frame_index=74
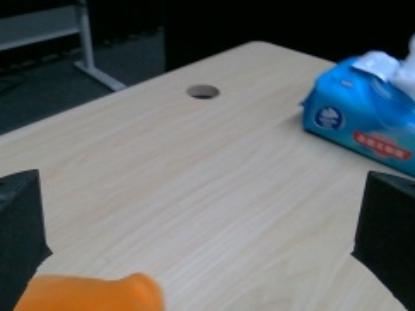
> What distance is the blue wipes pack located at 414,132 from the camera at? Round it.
0.39 meters.
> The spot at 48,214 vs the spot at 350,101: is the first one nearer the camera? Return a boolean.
True
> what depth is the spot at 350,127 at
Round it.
0.43 meters.
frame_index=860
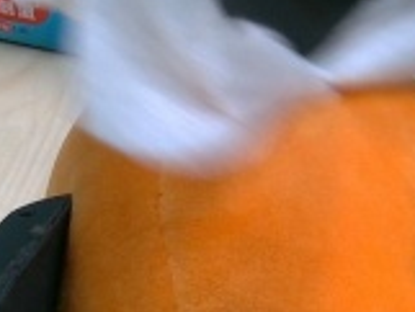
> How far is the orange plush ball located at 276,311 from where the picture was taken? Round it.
0.07 meters.
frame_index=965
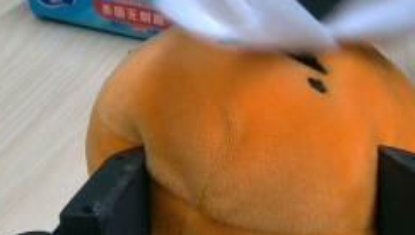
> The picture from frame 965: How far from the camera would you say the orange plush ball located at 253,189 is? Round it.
0.08 meters.
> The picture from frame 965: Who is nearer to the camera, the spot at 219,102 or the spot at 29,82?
The spot at 219,102.
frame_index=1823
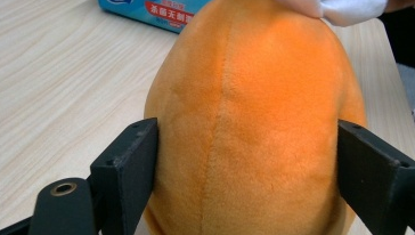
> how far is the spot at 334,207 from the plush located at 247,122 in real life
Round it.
0.04 meters.
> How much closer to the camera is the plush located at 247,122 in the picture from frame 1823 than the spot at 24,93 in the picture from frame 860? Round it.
0.18 meters.
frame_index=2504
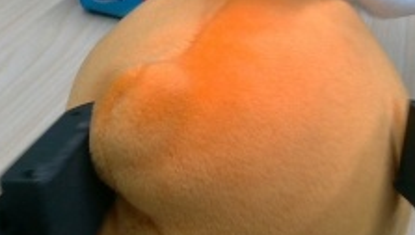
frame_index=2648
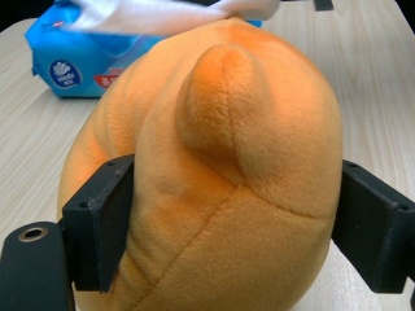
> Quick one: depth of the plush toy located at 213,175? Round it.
0.07 meters.
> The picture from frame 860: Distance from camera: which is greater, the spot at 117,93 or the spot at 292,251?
The spot at 117,93.
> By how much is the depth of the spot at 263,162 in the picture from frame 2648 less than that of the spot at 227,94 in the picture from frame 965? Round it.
0.02 meters.
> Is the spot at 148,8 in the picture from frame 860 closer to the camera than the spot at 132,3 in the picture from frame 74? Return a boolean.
True
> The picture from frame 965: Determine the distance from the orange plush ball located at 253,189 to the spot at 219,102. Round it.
0.02 meters.
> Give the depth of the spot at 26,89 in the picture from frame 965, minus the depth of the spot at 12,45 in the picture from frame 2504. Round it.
-0.05 meters.
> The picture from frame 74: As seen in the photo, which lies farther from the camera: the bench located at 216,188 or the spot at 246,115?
The spot at 246,115.
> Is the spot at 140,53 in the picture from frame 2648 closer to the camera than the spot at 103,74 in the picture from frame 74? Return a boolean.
True
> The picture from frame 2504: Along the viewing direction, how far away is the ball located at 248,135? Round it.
0.07 meters.
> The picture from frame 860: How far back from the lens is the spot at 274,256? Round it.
0.08 meters.
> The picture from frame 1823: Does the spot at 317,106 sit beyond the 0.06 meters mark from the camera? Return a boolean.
True
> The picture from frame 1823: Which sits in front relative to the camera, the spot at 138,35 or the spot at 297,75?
The spot at 297,75.
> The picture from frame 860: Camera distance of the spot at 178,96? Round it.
0.10 meters.
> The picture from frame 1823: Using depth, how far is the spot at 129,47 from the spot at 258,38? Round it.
0.20 meters.
